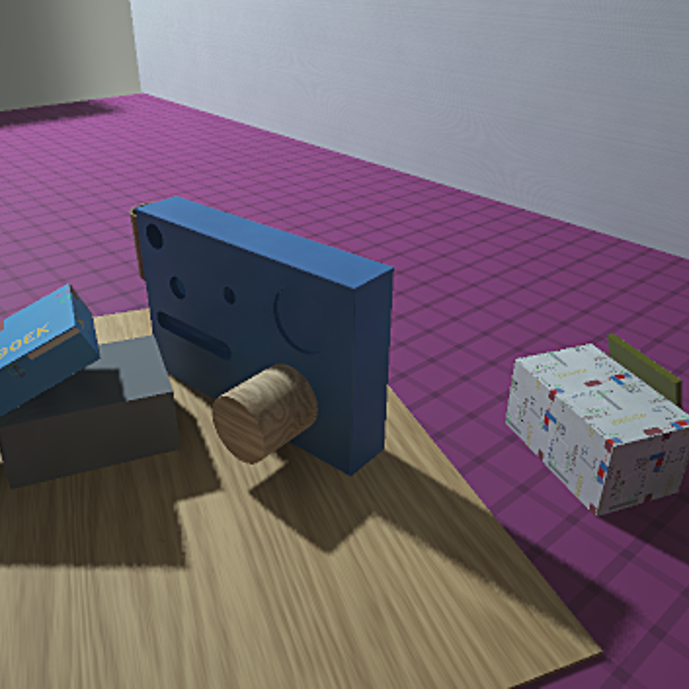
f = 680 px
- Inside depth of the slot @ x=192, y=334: 0.008 m
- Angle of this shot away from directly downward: 59 degrees
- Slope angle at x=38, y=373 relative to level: 90 degrees
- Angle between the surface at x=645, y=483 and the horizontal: 90 degrees
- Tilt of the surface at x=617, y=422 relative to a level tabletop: 0 degrees
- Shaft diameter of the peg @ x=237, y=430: 0.044 m
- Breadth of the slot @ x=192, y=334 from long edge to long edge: 0.014 m
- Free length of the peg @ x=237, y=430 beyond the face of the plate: 0.046 m
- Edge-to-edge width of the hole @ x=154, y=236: 0.018 m
